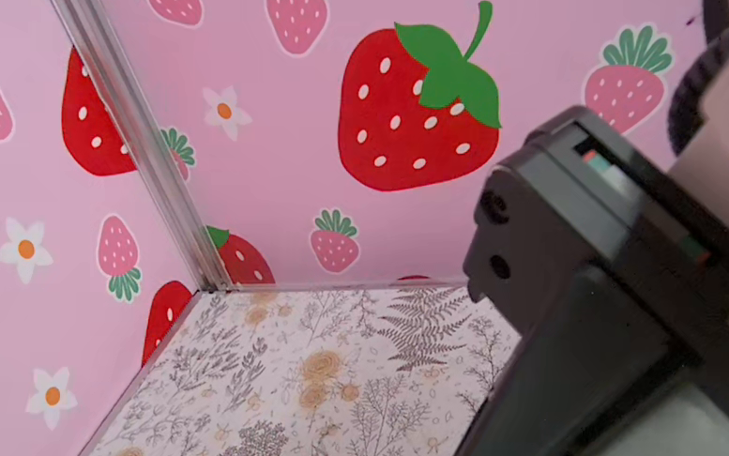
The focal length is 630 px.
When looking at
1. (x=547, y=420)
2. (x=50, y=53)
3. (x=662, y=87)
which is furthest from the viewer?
(x=50, y=53)

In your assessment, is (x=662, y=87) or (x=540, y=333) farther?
(x=662, y=87)

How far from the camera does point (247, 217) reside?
826mm

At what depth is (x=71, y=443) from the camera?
66.1 cm

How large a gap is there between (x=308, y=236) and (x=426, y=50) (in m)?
0.280

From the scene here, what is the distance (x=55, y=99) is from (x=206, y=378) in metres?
0.330

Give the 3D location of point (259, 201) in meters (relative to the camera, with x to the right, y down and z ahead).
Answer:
(-0.136, -0.027, 0.804)

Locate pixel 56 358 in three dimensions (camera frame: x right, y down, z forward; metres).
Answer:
(-0.336, 0.135, 0.657)

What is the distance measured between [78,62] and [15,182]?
0.160m

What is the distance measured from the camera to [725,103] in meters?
0.073

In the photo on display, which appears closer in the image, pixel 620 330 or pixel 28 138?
pixel 620 330

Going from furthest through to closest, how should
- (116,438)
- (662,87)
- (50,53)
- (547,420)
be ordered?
(50,53) > (116,438) > (662,87) > (547,420)

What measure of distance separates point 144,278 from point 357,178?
11.76 inches

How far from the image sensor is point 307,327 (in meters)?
0.707

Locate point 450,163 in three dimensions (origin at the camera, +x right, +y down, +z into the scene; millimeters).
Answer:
(89, -59, 687)

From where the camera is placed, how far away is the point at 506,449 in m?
0.108

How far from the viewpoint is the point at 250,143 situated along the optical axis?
2.489 ft

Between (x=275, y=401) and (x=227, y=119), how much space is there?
31.6 centimetres

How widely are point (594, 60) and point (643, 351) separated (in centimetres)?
52.2

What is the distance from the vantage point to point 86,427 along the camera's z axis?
68.4 cm

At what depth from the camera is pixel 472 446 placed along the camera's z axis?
11.0 centimetres

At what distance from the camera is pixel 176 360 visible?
729 mm

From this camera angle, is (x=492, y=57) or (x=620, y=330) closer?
(x=620, y=330)
